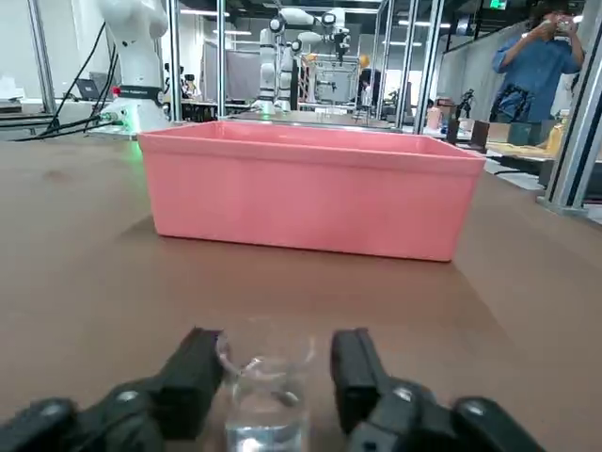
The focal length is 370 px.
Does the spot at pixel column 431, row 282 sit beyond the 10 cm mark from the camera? yes
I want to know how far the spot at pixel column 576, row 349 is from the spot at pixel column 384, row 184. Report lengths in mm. 182
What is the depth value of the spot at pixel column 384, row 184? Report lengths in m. 0.324
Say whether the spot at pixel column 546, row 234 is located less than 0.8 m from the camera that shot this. yes
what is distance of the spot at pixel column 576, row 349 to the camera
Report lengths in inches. 9.2
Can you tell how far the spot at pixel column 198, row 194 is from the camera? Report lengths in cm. 34.6
